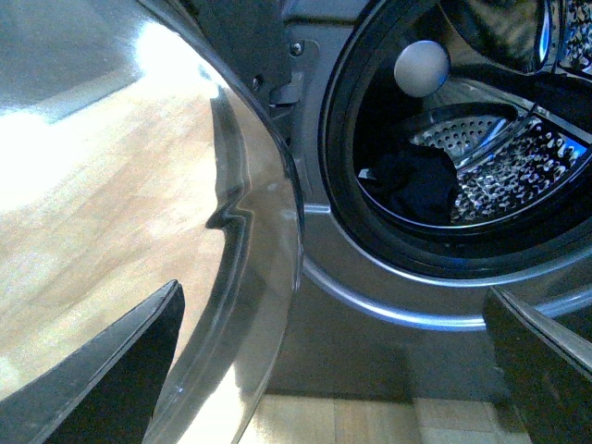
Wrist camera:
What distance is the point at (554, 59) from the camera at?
0.684 meters
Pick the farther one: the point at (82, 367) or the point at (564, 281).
the point at (564, 281)
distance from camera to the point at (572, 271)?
0.439 meters
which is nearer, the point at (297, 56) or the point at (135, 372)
the point at (135, 372)
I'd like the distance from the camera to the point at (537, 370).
0.078 meters
